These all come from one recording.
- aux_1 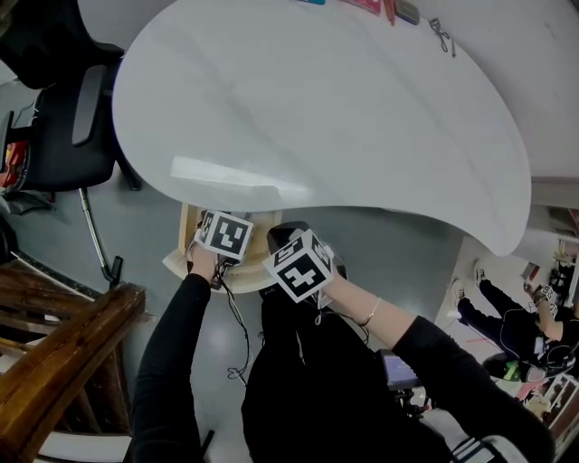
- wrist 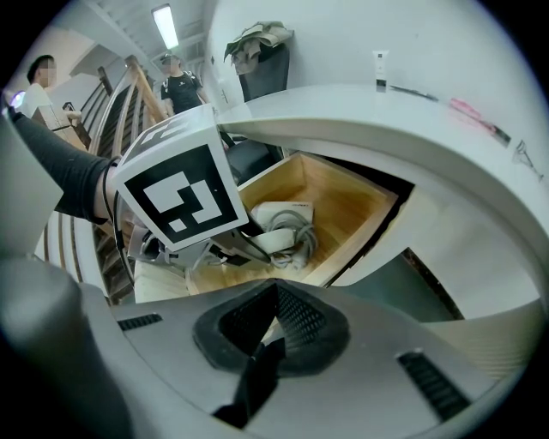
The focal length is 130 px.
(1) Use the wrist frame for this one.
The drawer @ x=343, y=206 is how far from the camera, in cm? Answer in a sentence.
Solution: The image puts the drawer @ x=343, y=206 at a depth of 25.2 centimeters.
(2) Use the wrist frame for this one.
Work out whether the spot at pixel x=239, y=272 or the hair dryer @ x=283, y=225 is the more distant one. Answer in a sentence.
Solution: Ranking the spot at pixel x=239, y=272 and the hair dryer @ x=283, y=225 by depth, the farther comes out as the spot at pixel x=239, y=272.
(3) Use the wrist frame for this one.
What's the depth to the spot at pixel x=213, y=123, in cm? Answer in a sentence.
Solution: Measured from the camera, the spot at pixel x=213, y=123 is 6.2 centimeters away.
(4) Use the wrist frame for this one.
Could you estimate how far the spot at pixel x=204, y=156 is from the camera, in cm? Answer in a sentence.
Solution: The estimated depth of the spot at pixel x=204, y=156 from the camera is 6.9 centimeters.
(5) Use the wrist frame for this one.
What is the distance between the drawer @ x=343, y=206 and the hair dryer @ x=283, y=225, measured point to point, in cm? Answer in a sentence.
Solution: The Euclidean distance from the drawer @ x=343, y=206 to the hair dryer @ x=283, y=225 measures 14.2 centimeters.
